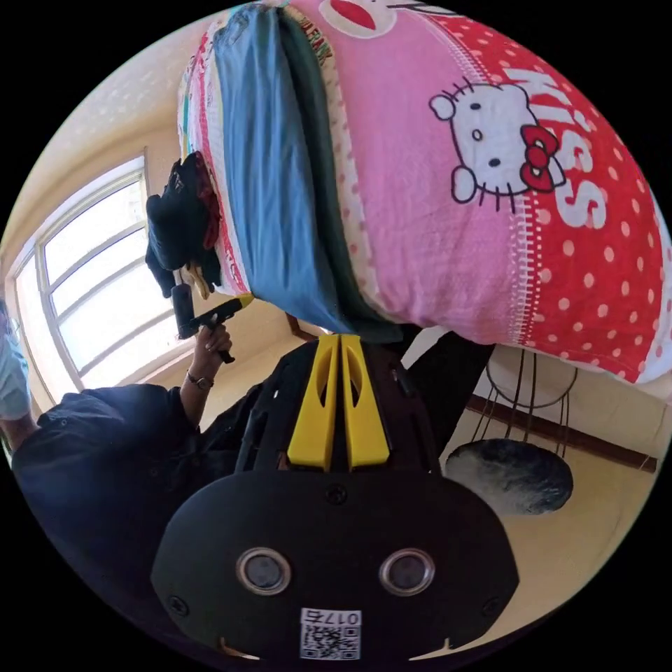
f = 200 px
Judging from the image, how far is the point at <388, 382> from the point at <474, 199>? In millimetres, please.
around 112 mm
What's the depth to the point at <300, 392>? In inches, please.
around 3.2 in
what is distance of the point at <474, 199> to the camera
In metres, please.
around 0.076 m
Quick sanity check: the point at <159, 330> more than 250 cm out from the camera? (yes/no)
no
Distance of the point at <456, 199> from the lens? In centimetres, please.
around 8.4 cm
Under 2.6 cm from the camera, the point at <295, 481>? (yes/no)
no
